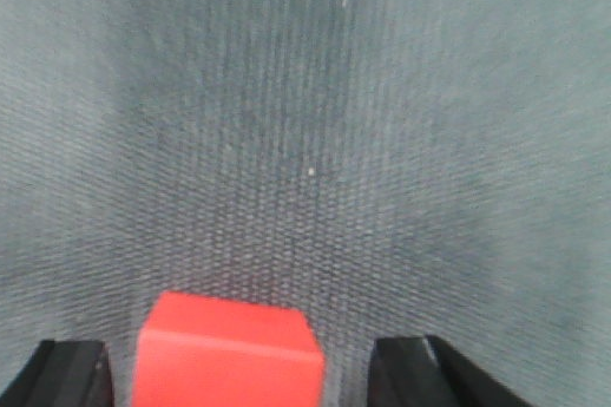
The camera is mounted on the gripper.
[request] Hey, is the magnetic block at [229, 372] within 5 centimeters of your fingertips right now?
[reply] yes
